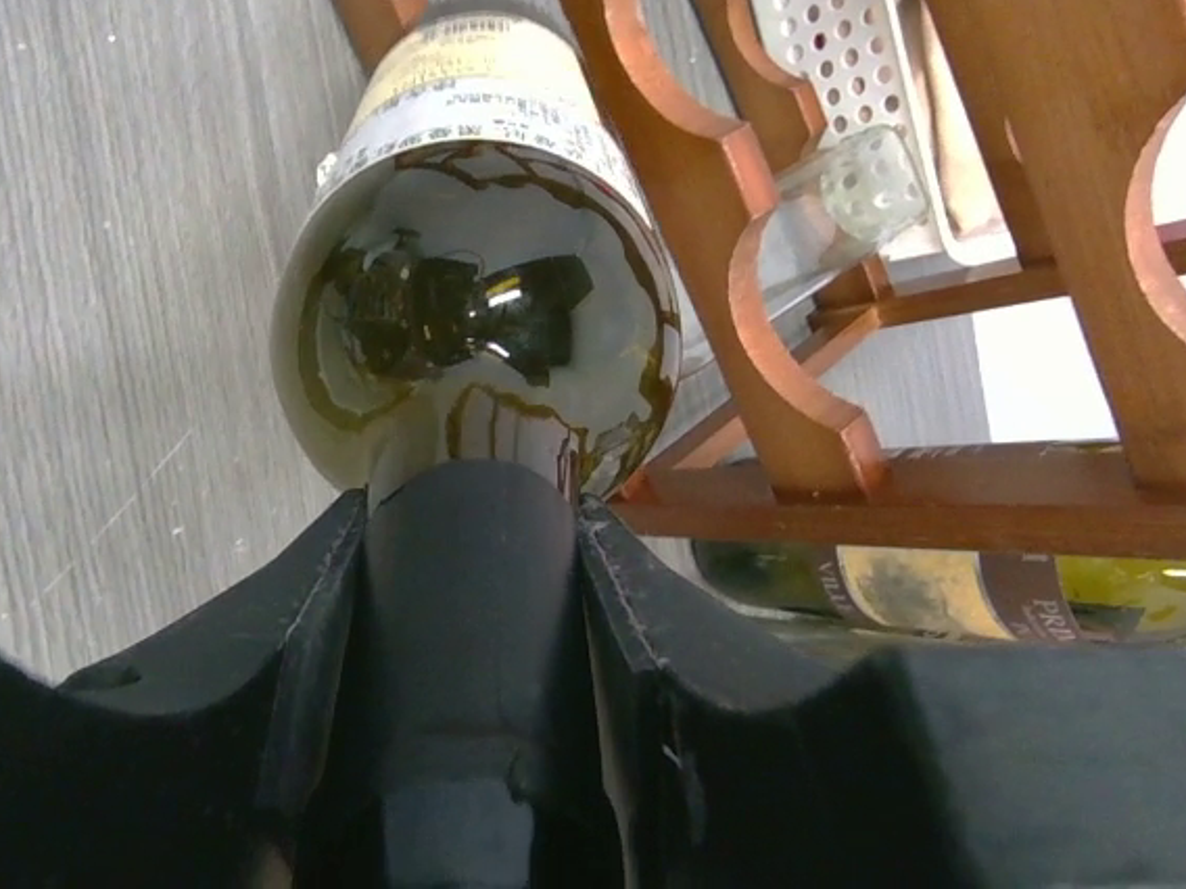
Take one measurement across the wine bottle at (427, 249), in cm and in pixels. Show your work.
True size ≈ 6.2 cm
Endpoints: (292, 256), (657, 239)
Size in pixels = √((657 - 292)² + (256 - 239)²) = 365 px
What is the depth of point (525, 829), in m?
0.075
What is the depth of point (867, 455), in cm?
27.4
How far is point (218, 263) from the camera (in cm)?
33.0
